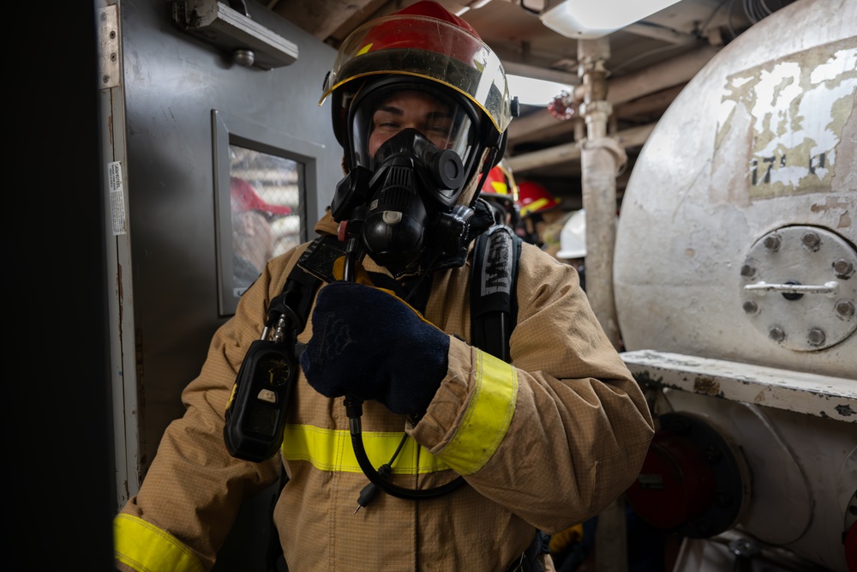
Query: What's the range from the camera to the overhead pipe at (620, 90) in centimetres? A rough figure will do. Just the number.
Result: 241
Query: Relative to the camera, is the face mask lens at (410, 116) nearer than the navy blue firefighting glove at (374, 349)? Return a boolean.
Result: False
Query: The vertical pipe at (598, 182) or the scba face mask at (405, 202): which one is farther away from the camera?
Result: vertical pipe
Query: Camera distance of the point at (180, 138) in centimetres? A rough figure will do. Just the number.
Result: 115
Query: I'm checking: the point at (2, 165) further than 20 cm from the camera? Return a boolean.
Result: True
